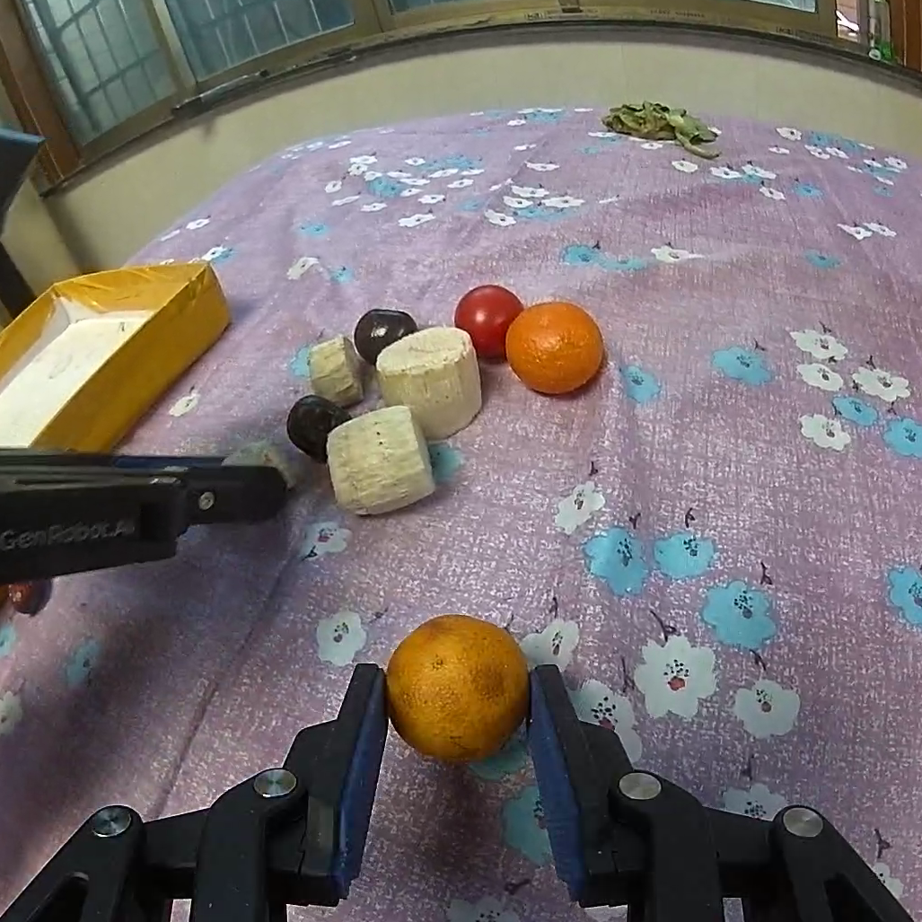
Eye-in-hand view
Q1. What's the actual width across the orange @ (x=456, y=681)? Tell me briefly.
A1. 2.9 cm, roughly.

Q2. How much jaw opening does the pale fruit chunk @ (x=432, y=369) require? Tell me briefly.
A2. My estimate is 3.4 cm.

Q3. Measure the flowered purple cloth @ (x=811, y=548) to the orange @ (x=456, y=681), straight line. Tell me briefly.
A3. 11.7 cm

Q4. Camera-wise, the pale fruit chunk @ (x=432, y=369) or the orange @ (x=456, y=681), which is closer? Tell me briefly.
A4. The orange, by the look of it.

